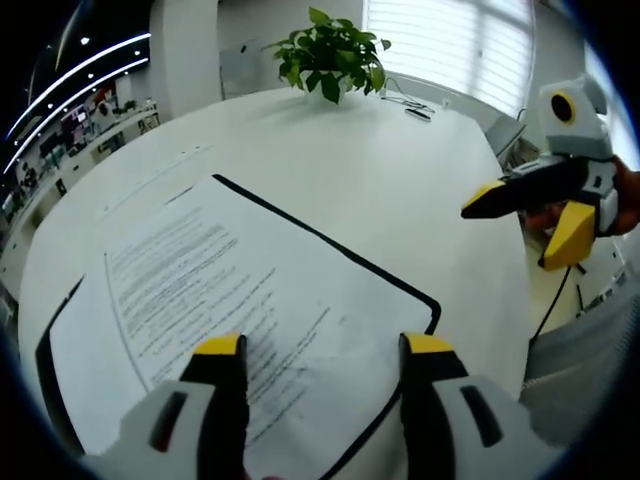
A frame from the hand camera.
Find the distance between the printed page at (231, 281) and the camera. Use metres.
around 0.149 metres
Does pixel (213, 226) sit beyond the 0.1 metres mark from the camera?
yes
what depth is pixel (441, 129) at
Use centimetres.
around 55.4 centimetres
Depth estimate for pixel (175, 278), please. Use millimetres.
around 146 millimetres
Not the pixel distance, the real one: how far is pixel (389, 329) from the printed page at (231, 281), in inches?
around 4.7 inches
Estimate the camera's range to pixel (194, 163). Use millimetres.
around 306 millimetres
